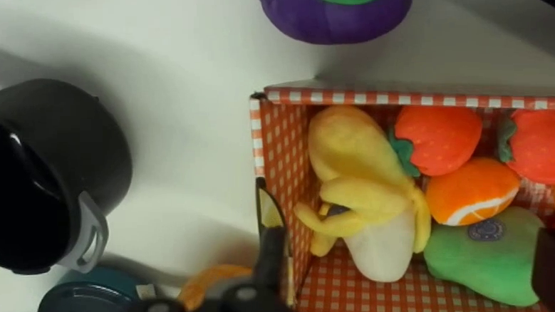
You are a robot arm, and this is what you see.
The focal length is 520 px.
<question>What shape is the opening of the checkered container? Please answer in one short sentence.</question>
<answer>The opening looks rectangular.</answer>
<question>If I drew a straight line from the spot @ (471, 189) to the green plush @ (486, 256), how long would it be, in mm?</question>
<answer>47</answer>
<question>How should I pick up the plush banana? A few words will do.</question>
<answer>Gently grip its soft body.</answer>
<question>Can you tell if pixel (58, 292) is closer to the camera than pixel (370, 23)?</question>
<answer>nope</answer>
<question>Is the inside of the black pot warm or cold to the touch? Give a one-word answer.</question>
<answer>Unknown</answer>
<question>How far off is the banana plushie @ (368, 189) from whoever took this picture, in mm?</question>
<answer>305</answer>
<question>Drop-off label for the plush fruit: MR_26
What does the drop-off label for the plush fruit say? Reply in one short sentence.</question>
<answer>The drop-off label says MR_26.</answer>
